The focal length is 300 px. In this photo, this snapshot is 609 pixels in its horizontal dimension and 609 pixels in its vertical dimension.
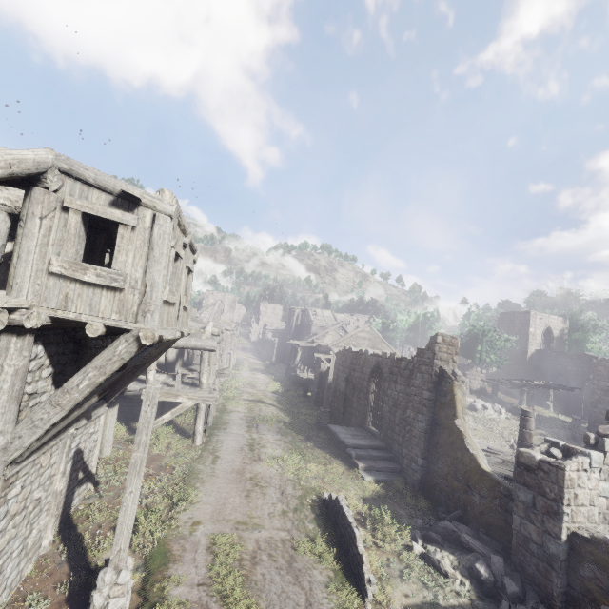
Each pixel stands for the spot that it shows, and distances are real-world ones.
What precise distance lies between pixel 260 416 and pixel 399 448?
29.1ft

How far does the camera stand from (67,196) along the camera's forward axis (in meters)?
5.96

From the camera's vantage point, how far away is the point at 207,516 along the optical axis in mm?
9312

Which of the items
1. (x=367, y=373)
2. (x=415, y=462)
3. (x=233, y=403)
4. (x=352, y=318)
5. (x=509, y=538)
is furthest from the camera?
(x=352, y=318)

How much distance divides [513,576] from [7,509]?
12.6 m

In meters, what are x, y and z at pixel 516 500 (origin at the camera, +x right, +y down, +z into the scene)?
(6.27, 5.79, 9.02)

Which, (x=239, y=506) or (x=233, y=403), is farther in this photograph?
(x=233, y=403)

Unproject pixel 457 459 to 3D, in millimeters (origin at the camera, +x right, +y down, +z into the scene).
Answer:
(5886, 5959, 11734)

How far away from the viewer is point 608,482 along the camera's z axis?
897cm

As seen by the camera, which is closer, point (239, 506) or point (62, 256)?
point (62, 256)

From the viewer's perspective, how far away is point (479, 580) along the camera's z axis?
27.7ft

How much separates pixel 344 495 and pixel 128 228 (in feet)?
39.2

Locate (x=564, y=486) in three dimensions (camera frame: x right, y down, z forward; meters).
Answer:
(6.80, 4.76, 7.96)

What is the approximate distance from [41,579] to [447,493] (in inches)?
498

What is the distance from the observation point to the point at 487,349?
1293 inches

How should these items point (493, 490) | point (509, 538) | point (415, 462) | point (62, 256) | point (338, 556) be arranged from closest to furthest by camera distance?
1. point (62, 256)
2. point (338, 556)
3. point (509, 538)
4. point (493, 490)
5. point (415, 462)

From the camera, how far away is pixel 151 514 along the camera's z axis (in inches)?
340

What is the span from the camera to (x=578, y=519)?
8023 mm

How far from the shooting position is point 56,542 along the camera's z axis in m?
7.63

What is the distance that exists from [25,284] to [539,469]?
1312 centimetres

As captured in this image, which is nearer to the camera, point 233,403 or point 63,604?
point 63,604

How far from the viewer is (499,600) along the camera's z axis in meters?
8.05

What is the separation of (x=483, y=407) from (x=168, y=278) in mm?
28094
